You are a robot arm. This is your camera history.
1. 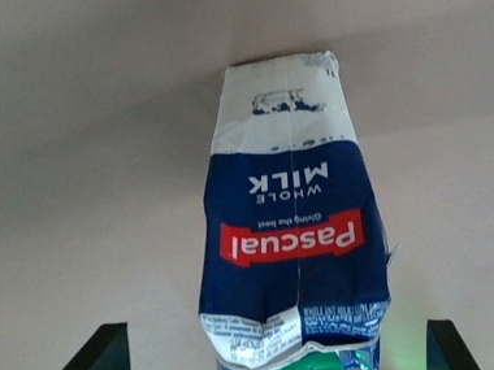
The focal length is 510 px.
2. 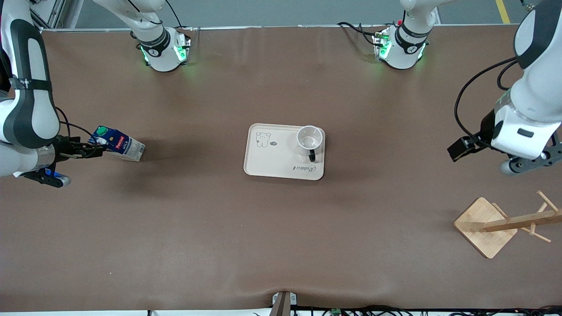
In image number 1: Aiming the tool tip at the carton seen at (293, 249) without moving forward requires 0.4 cm to the right and 1.9 cm up.
